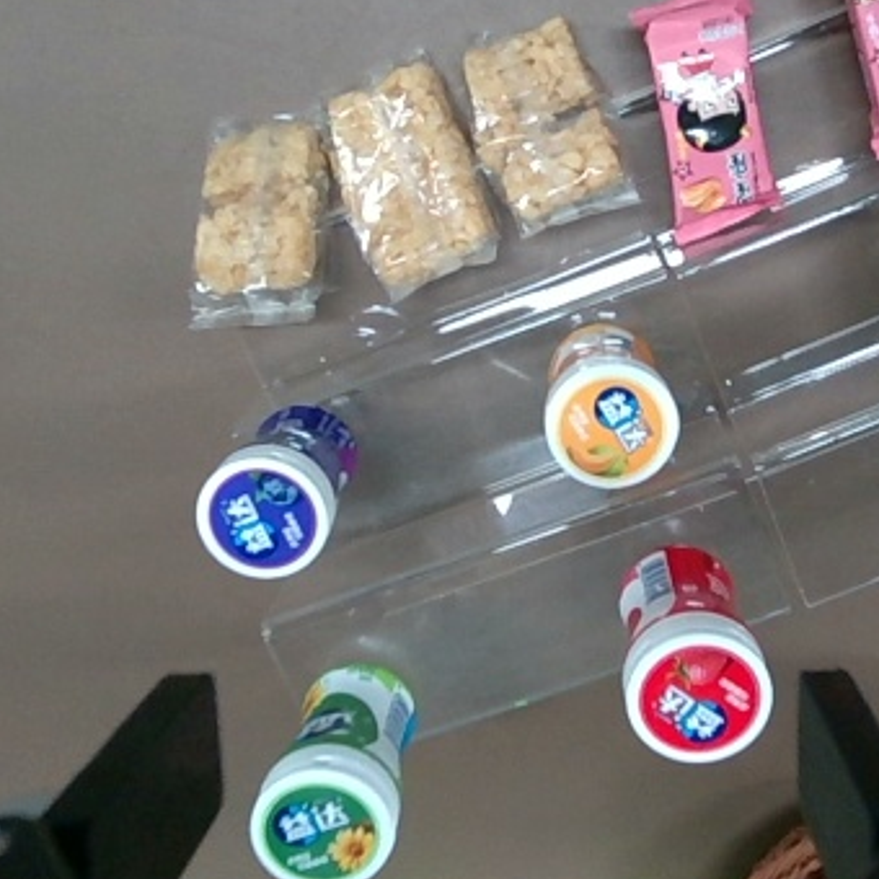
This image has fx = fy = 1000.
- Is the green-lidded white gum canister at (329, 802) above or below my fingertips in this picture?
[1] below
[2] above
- 1
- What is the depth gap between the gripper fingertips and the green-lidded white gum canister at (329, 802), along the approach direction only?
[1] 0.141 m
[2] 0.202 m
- 2
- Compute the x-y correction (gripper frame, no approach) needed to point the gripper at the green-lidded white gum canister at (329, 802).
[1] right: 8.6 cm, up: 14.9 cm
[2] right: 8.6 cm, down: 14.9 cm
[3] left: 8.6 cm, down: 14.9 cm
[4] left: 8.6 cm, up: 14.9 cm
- 3
